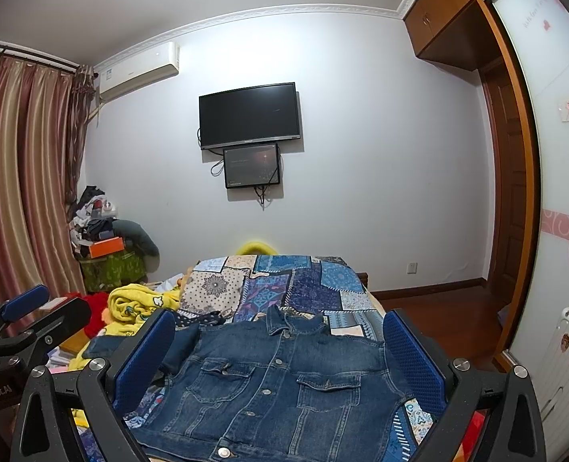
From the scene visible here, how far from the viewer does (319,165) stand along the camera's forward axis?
67.24 inches

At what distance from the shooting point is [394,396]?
1.160ft

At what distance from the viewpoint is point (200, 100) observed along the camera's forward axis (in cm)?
159.6

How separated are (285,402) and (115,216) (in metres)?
1.945

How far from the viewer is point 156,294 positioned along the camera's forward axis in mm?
810

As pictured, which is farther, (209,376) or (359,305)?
(359,305)

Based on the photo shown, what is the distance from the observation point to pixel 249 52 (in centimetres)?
156.2

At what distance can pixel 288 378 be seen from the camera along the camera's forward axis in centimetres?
45.0

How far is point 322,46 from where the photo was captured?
153.0 centimetres

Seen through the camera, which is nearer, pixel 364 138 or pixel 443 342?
pixel 443 342

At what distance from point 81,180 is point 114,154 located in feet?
1.564

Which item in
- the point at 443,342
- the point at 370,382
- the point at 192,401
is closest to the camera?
the point at 192,401

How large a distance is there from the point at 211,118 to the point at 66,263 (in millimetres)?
1597

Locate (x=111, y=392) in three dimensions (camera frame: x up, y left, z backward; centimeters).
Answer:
(-5.1, 5.5, -5.1)

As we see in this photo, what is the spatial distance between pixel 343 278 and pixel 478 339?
1096 mm

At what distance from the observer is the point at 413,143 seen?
1.635m

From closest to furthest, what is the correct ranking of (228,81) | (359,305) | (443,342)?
(359,305), (443,342), (228,81)

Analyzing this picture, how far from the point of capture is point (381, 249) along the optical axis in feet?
5.912

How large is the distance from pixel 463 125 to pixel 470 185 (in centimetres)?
53.4

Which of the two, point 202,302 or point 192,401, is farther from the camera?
point 202,302

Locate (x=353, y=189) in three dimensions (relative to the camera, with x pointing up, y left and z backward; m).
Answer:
(0.301, -0.503, -1.729)

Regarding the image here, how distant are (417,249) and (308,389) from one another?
172.0 cm

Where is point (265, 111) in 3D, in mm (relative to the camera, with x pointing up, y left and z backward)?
(841, 128, -1595)
